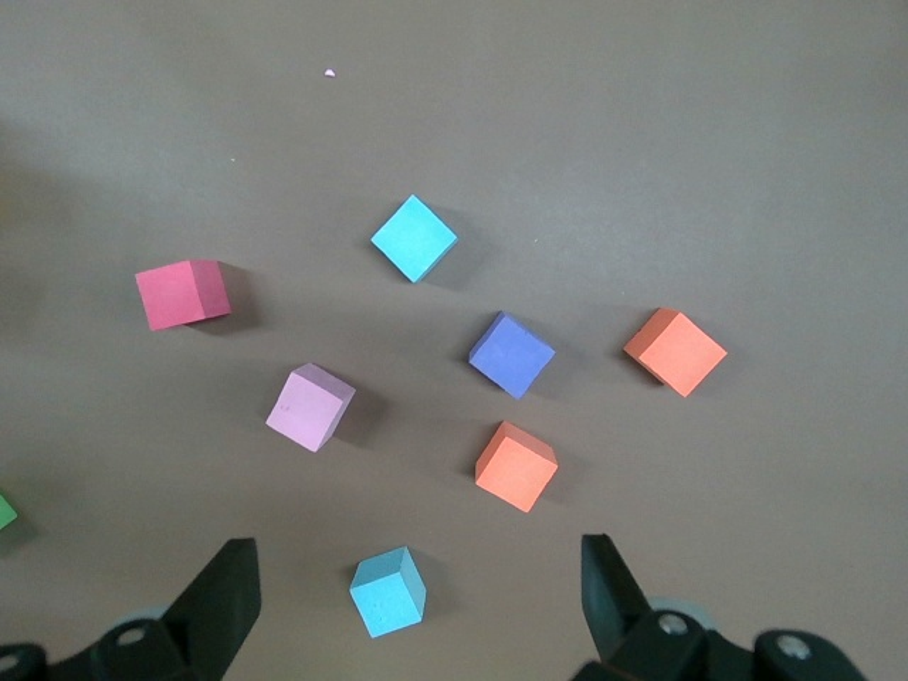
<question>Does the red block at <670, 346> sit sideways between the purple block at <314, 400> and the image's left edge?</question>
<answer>no</answer>
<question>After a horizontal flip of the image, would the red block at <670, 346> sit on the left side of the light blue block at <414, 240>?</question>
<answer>yes</answer>
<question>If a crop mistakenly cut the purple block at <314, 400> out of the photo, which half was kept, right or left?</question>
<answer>right</answer>
